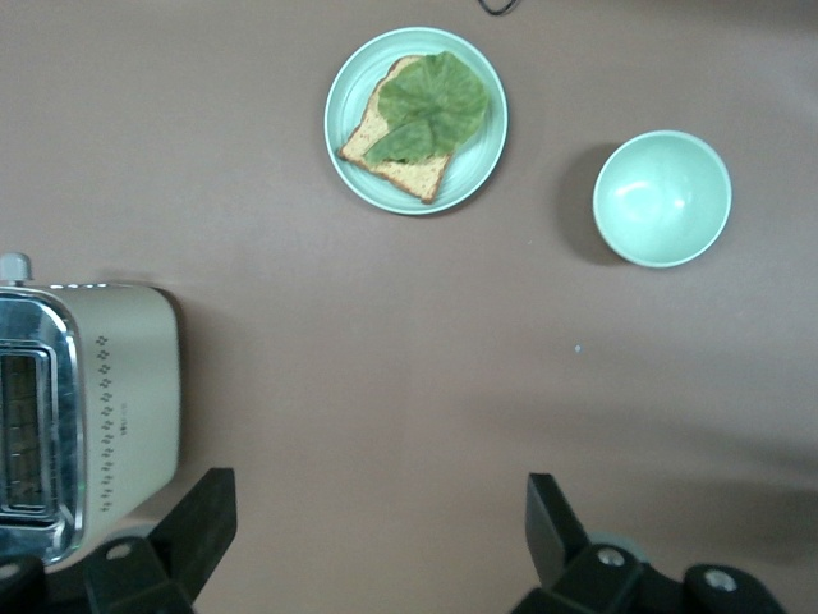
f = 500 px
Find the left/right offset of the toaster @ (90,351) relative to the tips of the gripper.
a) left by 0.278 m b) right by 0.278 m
a
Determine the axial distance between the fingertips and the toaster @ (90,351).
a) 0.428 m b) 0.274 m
b
